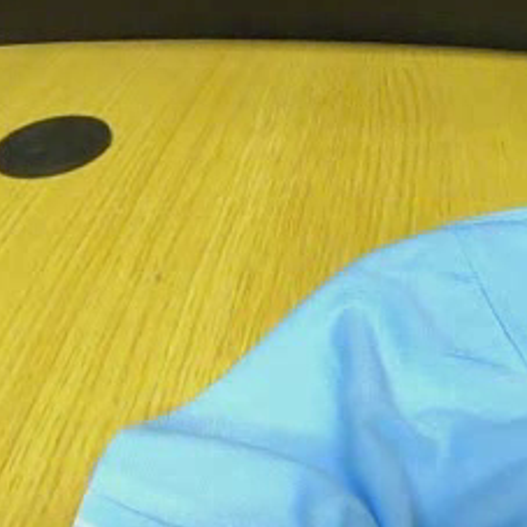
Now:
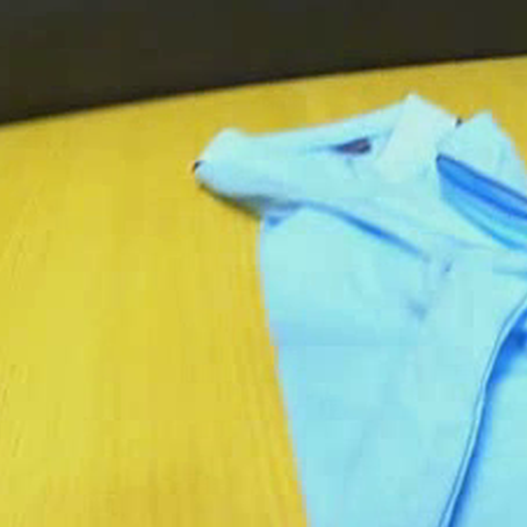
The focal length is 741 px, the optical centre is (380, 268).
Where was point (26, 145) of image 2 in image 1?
[357, 83]
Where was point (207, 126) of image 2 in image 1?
out of view
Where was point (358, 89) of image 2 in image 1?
out of view
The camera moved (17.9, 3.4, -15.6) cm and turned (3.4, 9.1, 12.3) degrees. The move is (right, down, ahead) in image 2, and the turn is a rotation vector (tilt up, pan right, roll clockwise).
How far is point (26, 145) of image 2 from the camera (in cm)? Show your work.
Match in image 1: (357, 83)
Lens distortion: too large to triangulate
Estimated depth ≈ 50.3 cm
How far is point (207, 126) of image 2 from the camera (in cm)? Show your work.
Match in image 1: out of view, so can't triangulate
Estimated depth ≈ 50.7 cm
